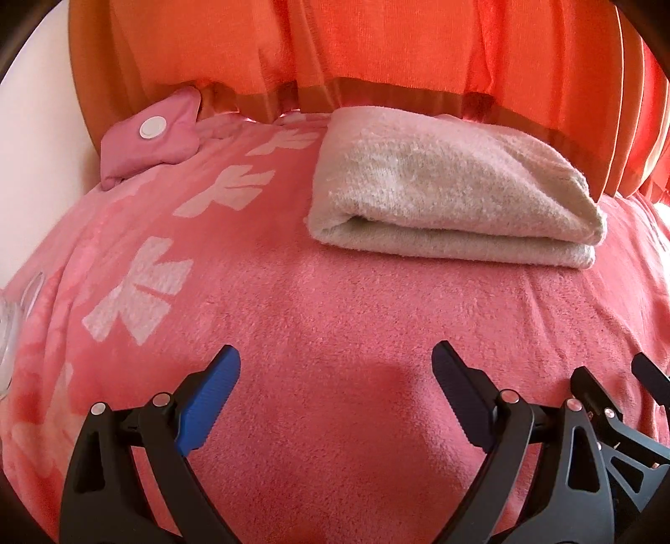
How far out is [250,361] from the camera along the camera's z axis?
0.398ft

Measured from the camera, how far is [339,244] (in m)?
0.160

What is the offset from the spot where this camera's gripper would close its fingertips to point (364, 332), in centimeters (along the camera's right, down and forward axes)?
(1.6, -0.4, 0.0)

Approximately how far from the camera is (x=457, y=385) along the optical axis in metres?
0.082

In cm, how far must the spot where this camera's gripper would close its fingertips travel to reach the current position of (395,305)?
4.0

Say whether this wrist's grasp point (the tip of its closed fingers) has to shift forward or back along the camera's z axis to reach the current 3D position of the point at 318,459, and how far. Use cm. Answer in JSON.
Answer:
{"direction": "back", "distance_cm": 4.2}

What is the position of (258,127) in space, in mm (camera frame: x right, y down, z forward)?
(-134, -256, 384)

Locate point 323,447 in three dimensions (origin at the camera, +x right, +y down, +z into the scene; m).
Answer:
(-0.005, 0.074, 0.092)

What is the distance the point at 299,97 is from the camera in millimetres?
364

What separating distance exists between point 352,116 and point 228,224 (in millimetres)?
144

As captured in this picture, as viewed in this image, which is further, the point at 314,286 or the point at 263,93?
the point at 263,93

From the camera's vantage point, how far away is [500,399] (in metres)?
0.064

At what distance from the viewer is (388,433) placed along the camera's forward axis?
0.310 ft

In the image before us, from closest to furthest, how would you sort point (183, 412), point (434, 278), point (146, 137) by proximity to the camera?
point (183, 412)
point (434, 278)
point (146, 137)

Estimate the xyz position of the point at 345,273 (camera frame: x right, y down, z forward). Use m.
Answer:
(0.007, -0.001, 0.159)

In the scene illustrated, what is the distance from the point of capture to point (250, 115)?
384 mm

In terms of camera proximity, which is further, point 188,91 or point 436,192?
point 188,91

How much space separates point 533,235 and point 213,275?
0.223 m

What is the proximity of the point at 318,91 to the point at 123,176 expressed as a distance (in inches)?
14.45

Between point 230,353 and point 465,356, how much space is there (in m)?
0.113

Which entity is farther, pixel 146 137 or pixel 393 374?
pixel 146 137

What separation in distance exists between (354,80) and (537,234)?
1.247ft

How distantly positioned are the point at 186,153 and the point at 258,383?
380mm

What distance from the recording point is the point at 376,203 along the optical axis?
136mm

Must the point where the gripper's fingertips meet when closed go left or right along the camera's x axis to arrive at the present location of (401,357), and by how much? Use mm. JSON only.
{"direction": "right", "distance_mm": 33}

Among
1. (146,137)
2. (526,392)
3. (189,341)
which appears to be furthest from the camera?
(146,137)

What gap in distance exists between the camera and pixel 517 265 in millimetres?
156
